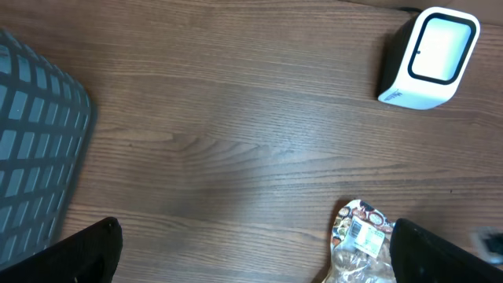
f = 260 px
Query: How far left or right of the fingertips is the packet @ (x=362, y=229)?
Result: right: 166 mm
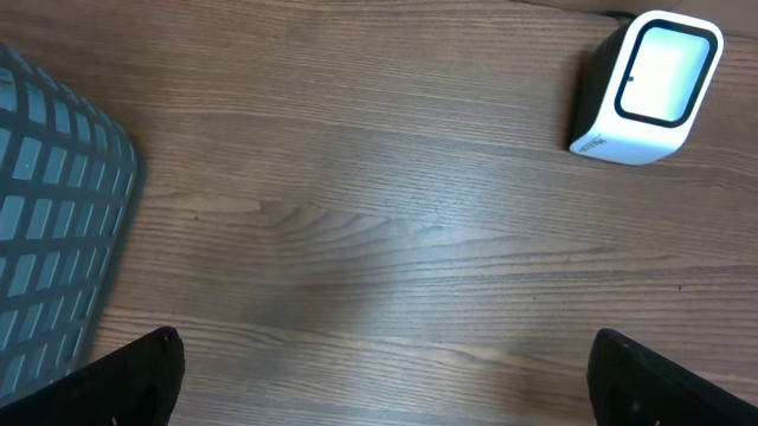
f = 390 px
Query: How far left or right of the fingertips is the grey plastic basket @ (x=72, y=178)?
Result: left: 220 mm
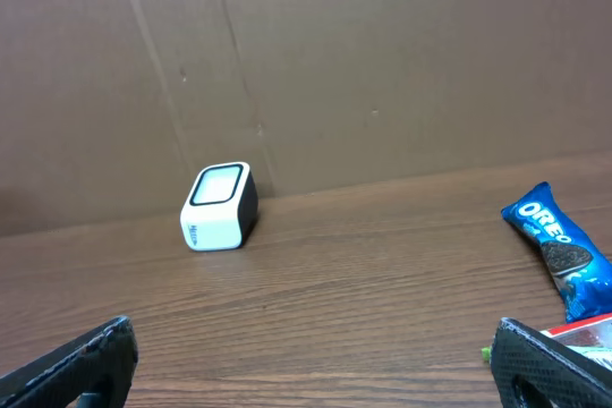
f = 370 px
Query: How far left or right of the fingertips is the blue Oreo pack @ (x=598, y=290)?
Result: right: 225 mm
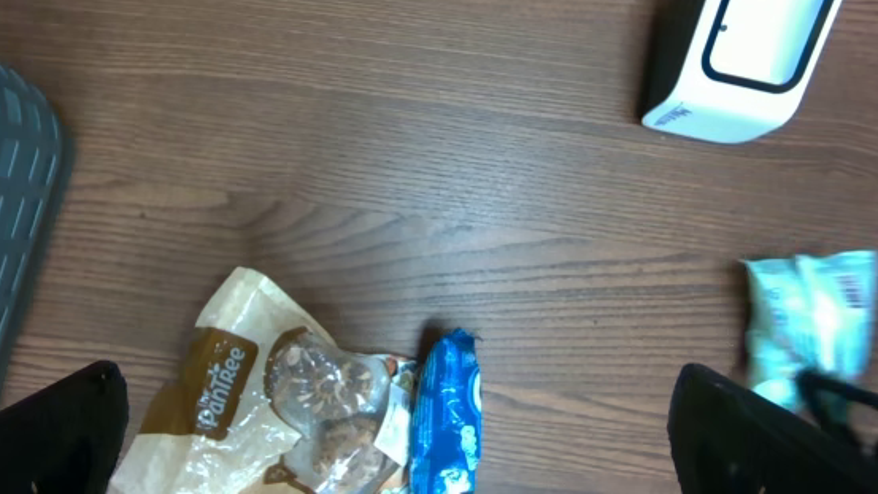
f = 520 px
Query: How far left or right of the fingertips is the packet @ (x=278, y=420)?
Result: left: 77 mm
